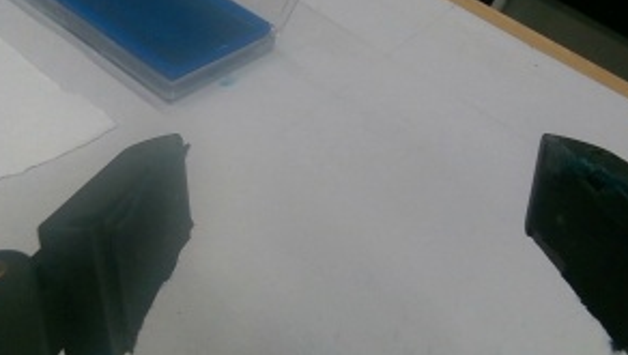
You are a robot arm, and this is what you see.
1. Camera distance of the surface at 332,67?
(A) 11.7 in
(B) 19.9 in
A
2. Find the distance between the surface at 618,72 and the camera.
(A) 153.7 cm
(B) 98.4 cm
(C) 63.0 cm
A
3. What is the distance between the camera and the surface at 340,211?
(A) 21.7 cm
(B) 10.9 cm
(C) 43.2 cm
A
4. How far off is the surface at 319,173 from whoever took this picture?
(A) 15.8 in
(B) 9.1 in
B
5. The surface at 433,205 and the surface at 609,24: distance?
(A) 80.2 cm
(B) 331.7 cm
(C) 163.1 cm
C
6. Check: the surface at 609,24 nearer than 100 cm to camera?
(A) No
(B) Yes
A
